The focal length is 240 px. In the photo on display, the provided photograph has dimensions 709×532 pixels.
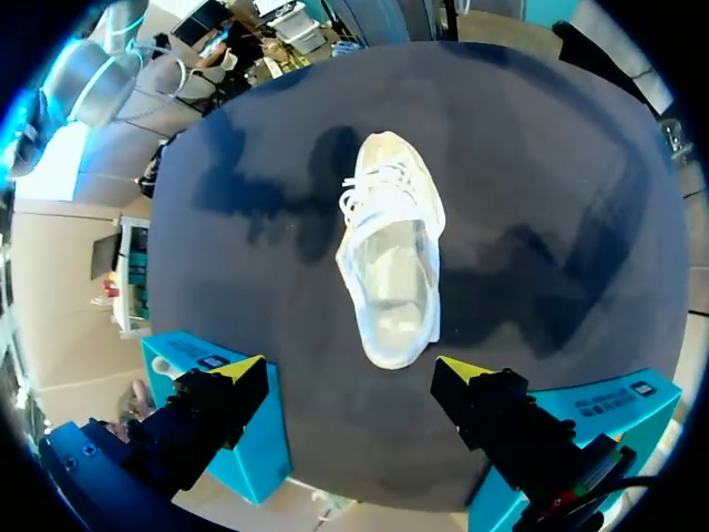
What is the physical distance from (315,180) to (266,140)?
17.0 cm

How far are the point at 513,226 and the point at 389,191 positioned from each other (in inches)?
7.25

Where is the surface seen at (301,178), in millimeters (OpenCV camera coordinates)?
(-85, -157, 368)

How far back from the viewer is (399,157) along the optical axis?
9.63 inches

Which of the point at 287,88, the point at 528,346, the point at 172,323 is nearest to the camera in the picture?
the point at 528,346

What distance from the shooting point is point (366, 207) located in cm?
20.5

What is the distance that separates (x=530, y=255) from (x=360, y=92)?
1.253 ft

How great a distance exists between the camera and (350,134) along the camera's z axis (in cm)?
33.7

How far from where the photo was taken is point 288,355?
1.245ft

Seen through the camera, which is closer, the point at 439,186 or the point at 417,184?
the point at 417,184

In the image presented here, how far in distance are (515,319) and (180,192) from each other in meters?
0.83

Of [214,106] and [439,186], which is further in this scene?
[214,106]

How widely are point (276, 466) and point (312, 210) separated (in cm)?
50.8

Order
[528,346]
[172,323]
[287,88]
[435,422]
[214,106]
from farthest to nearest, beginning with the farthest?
1. [214,106]
2. [172,323]
3. [287,88]
4. [435,422]
5. [528,346]

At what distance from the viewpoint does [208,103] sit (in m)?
1.40

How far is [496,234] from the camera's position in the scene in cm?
26.6

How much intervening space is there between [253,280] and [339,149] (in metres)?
0.28

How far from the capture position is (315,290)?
359 mm

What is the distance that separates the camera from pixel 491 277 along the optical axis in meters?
0.27

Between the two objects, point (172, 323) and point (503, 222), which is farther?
point (172, 323)

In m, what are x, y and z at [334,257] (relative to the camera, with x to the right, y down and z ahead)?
(-0.027, -0.021, 0.347)

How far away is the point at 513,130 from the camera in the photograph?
0.803ft

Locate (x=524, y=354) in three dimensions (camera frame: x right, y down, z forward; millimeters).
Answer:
(240, 115, 247)
